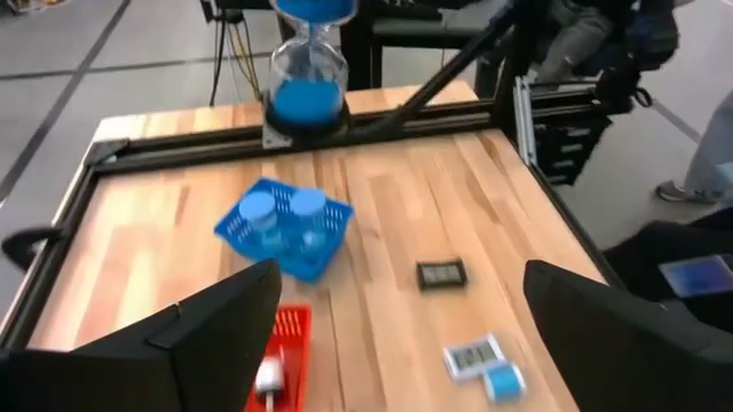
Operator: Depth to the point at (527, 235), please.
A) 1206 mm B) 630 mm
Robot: B)
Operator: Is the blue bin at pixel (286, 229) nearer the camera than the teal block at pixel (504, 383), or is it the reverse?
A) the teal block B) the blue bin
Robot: A)
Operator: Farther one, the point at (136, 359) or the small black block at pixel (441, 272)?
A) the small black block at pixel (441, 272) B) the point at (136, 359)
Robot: A)
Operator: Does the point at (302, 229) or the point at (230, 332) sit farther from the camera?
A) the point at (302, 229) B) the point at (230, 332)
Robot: A)
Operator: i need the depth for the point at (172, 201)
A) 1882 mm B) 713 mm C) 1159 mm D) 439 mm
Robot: B)
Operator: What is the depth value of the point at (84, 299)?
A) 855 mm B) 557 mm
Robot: B)
